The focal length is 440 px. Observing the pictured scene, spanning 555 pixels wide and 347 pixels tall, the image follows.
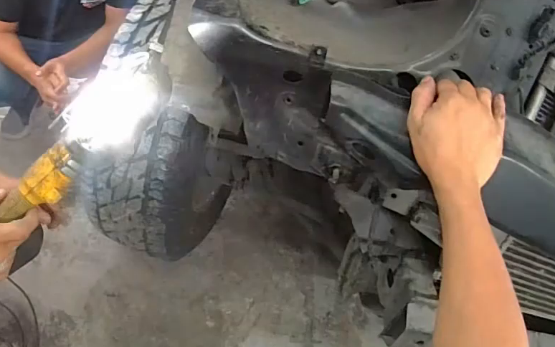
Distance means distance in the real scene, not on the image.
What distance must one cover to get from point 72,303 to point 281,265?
0.603 m

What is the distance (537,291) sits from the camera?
0.551m

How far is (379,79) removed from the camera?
0.541m

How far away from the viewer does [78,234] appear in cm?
112.0

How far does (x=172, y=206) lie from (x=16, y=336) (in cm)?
48.1

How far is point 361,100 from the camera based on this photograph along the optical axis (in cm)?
47.3

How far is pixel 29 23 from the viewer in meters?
1.203

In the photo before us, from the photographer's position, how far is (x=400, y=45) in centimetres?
58.3

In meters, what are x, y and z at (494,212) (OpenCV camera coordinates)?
(0.247, 0.033, 0.453)

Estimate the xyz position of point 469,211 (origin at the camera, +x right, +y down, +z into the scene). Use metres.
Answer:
(0.164, 0.025, 0.347)

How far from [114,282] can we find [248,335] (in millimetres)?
377

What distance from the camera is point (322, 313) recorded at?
1.179 meters

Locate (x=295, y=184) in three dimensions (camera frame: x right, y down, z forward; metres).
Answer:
(0.046, 0.026, 1.098)

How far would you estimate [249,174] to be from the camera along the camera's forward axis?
3.676 ft

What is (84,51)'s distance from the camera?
1092mm
